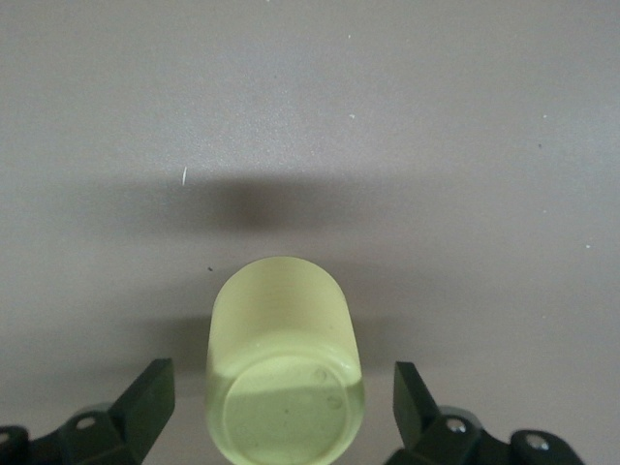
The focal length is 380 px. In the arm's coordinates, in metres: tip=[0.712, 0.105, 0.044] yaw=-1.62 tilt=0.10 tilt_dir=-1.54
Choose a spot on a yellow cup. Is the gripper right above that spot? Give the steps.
Yellow cup: pixel (287, 374)
Going straight down, the gripper lands at: (287, 370)
Error right in the picture ≈ -0.002 m
Error up in the picture ≈ 0.018 m
Picture right, in the arm's axes = (cos(yaw), sin(yaw)) = (cos(-1.62), sin(-1.62)) = (-0.049, -0.999)
Picture up, in the arm's axes = (-sin(yaw), cos(yaw)) = (0.999, -0.049)
Move = error right × picture right + error up × picture up = -0.002 × (-0.049, -0.999) + 0.018 × (0.999, -0.049) = (0.018, 0.001) m
Goal = tip + move = (0.712, 0.105) + (0.018, 0.001) = (0.730, 0.106) m
Distance to move = √(0.018² + 0.001²) = 0.018 m
Lined up (within 0.02 m)? 0.018 < 0.02, so yes
